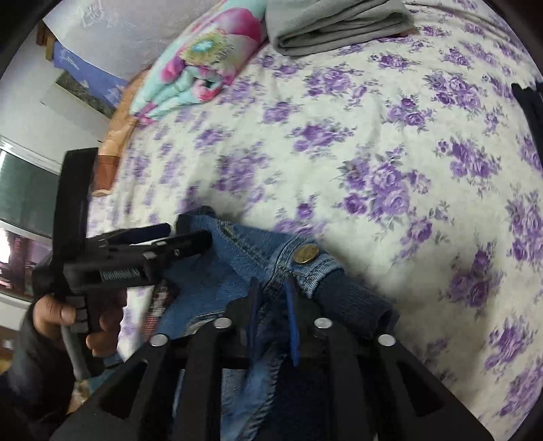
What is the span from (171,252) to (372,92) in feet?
0.823

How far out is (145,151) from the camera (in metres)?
0.414

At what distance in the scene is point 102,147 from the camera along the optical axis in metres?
0.496

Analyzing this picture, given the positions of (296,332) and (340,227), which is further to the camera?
(340,227)

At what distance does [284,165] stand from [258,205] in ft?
0.163

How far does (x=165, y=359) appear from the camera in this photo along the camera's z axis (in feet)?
0.175

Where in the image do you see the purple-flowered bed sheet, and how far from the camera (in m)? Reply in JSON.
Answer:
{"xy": [373, 152], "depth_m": 0.163}

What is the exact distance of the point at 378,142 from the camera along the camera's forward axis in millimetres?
161

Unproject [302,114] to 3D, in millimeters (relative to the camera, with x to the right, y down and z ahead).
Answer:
(35, -134, 214)

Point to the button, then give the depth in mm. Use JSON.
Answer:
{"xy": [306, 254], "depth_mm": 125}

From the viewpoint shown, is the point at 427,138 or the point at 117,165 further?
the point at 117,165

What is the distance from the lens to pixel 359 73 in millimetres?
188

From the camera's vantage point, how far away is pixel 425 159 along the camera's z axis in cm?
13.5

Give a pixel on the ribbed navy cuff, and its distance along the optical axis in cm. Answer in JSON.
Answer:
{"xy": [356, 305], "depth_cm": 9.8}

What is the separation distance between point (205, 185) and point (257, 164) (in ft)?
0.252

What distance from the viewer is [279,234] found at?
147mm

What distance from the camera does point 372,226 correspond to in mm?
150

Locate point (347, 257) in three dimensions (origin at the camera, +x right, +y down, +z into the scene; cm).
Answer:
(5.8, 2.2, 15.5)

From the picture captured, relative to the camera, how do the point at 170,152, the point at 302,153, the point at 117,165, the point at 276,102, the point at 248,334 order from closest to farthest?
the point at 248,334, the point at 302,153, the point at 276,102, the point at 170,152, the point at 117,165

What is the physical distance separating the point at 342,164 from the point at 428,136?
0.091m

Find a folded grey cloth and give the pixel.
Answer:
[333,26]

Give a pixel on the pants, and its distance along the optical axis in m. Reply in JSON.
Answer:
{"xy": [244, 271], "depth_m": 0.145}

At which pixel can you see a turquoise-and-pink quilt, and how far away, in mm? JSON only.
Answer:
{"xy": [203, 68], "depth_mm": 259}
